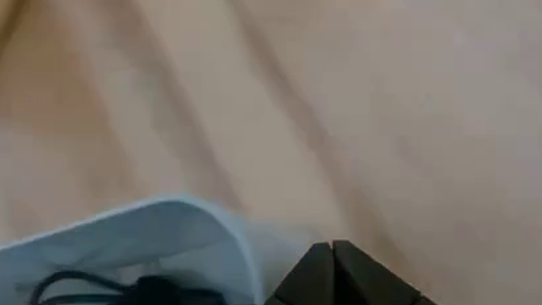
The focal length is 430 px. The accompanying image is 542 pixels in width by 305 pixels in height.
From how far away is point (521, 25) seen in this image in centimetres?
15.0

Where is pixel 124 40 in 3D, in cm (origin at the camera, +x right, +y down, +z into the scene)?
(-7.7, -5.9, 23.2)

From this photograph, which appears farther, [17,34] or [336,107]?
[17,34]

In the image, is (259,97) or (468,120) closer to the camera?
(468,120)

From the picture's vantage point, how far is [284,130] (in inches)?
7.23

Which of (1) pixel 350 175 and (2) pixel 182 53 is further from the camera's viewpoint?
(2) pixel 182 53

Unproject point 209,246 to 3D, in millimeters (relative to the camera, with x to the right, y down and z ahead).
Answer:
(-25, 39, 175)

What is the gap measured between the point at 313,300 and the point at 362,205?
0.10 metres

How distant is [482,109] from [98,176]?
0.608 feet

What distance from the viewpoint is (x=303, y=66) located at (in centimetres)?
18.5

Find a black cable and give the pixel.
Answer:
(126, 301)

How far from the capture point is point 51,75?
0.25 metres

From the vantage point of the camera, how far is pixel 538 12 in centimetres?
14.8

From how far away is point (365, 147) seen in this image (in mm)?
167

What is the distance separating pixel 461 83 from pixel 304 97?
0.06m

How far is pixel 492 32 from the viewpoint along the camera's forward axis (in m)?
0.15

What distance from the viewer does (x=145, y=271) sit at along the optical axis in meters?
0.18

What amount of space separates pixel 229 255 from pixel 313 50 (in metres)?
0.09
